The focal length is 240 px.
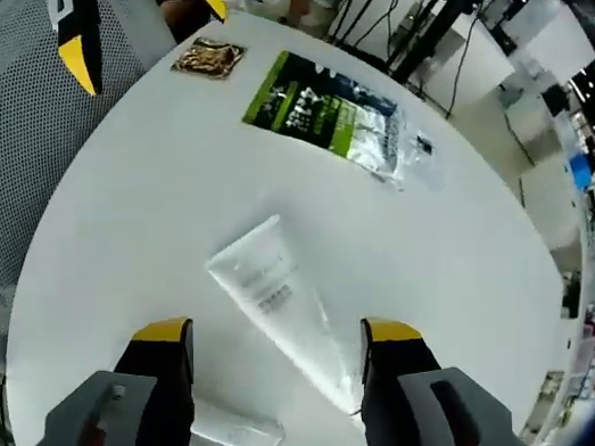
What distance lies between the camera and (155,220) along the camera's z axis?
147 millimetres

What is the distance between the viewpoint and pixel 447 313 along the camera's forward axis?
201mm

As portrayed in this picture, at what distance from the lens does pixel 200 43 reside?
0.636ft

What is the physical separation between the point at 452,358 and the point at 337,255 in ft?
0.623

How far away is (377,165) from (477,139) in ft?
7.149

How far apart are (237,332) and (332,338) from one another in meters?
0.070

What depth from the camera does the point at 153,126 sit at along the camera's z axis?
161mm

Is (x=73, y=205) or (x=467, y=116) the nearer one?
(x=73, y=205)

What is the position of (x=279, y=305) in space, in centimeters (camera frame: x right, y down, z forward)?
(-1.2, 5.7, 15.9)

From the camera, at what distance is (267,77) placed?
0.663 ft

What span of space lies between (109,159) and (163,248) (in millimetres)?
90

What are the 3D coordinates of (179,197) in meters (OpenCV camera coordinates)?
(-0.084, -0.018, 0.156)

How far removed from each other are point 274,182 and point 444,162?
8.40 inches

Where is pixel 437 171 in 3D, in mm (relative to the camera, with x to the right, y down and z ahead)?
(162, -57, 239)

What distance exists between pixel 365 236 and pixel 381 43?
66.26 inches

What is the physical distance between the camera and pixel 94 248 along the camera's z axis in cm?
12.8

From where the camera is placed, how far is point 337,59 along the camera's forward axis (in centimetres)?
23.9

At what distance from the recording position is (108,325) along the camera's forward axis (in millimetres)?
120

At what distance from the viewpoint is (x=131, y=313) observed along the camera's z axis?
0.420 ft

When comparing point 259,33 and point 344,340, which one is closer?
point 344,340

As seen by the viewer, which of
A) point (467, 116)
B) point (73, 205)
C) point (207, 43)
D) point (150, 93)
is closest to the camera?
point (73, 205)

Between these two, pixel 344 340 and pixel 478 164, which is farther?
pixel 478 164

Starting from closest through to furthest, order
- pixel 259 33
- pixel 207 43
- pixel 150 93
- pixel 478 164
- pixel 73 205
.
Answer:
1. pixel 73 205
2. pixel 150 93
3. pixel 207 43
4. pixel 259 33
5. pixel 478 164
